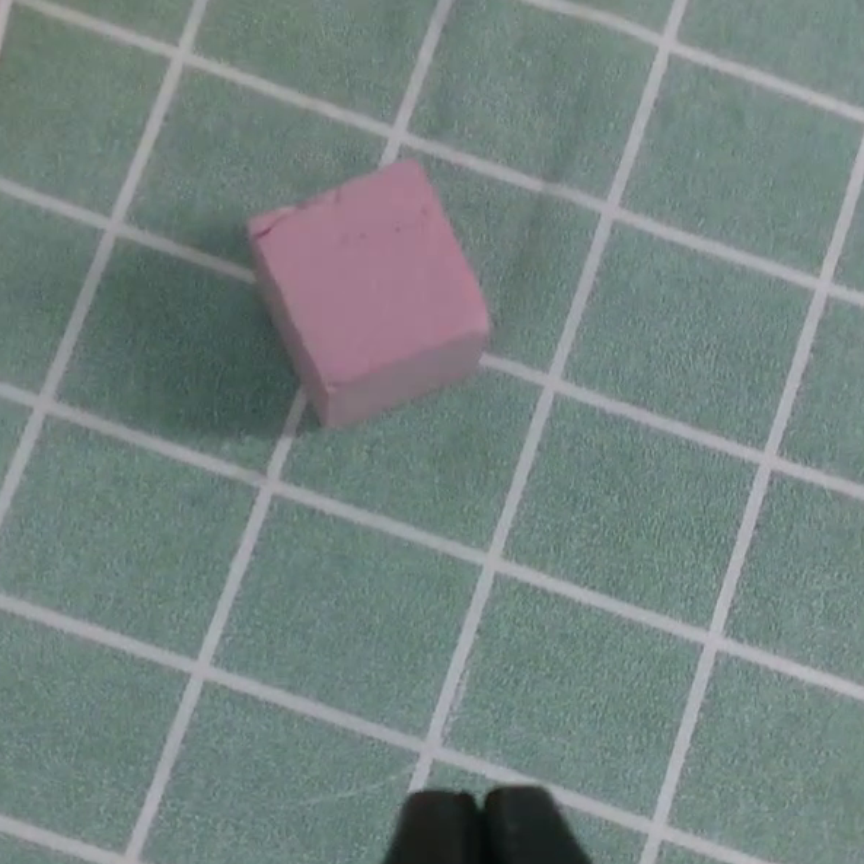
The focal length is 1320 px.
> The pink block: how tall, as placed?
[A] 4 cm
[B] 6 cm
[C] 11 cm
A
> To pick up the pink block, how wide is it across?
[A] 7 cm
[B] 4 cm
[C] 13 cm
B
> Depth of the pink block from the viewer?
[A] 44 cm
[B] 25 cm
B
